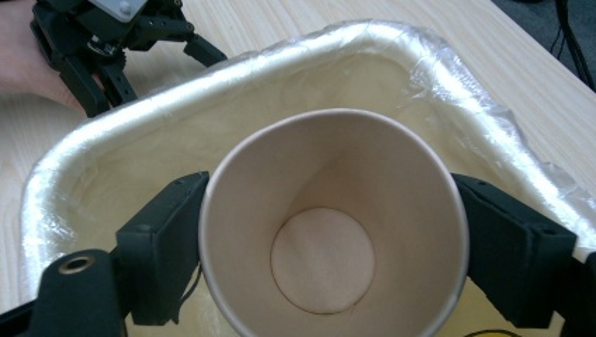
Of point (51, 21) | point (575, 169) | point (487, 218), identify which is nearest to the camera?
point (487, 218)

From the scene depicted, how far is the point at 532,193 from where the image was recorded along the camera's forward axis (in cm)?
10.3

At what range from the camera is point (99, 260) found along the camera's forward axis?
6.1 centimetres

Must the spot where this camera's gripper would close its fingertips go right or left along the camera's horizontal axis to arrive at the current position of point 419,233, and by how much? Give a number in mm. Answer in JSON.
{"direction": "right", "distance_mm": 29}

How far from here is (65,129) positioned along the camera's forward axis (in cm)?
27.3

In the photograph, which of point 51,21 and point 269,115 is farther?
point 51,21

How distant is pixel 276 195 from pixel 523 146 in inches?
3.56

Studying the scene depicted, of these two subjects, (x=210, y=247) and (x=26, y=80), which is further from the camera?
(x=26, y=80)

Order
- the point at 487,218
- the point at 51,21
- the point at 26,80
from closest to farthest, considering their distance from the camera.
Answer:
the point at 487,218 → the point at 51,21 → the point at 26,80

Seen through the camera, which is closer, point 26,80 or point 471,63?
point 26,80

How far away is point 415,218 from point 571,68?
148.6 cm

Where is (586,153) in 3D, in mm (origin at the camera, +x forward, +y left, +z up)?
(278, -265, 13)

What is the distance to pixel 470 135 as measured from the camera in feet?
0.379

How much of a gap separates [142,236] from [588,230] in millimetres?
127

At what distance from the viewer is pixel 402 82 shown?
0.132m

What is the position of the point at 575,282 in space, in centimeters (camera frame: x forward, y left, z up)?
(6.1, -5.6, -2.3)

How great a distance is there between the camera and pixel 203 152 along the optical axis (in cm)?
14.5

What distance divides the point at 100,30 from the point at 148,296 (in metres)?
0.197

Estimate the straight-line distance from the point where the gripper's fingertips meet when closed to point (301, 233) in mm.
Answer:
50

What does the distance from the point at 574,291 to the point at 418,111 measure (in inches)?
3.43

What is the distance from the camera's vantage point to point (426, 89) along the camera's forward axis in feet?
0.403

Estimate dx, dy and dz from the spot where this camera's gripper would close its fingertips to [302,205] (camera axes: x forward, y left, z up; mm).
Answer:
(40, 6, -12)

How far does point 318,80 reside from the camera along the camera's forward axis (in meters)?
0.143

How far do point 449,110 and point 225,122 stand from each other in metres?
0.093

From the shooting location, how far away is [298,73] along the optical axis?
132 mm

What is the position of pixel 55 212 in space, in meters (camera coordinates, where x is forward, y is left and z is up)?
(0.093, 0.074, -0.014)

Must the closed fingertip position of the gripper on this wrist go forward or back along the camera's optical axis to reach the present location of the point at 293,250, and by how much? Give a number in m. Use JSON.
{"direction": "forward", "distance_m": 0.038}
